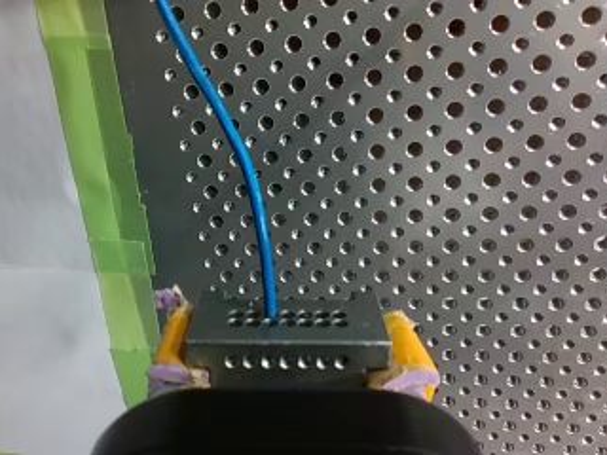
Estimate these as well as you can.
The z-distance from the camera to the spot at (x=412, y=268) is 0.35 m.
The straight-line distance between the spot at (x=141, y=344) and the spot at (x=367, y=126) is 0.23 m.
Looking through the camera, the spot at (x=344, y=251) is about 0.35 m away.
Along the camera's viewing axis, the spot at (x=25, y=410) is 0.46 m out.
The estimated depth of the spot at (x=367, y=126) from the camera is 0.31 m.
